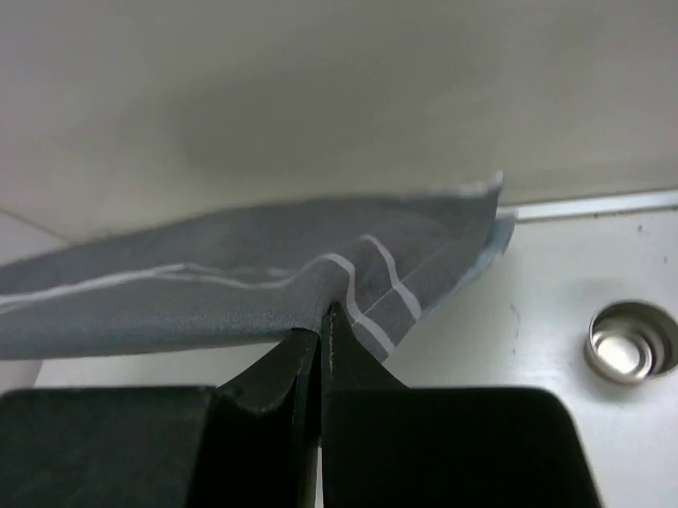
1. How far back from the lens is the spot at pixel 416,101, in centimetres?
Approximately 43.6 centimetres.
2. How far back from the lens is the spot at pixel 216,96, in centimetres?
Approximately 45.4 centimetres.
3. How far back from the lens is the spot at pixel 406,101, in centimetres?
Approximately 43.7 centimetres.
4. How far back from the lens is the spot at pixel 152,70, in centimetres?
Approximately 42.7 centimetres.
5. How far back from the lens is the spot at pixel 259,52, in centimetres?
Approximately 39.7 centimetres.
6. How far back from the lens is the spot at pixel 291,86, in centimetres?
Approximately 43.2 centimetres.
